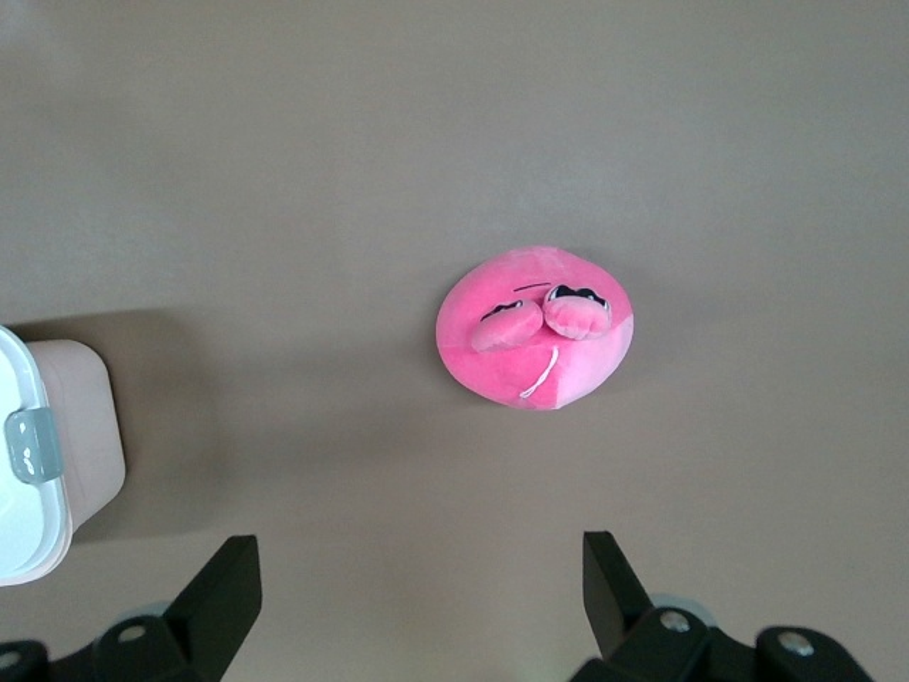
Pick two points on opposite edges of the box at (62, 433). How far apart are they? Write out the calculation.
Physical size: about 21.9 cm
Endpoints: (62, 340), (62, 559)
Size in the image = 559 - 340 = 219 px
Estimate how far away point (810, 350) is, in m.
0.606
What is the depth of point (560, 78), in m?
0.569
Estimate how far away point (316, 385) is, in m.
0.624
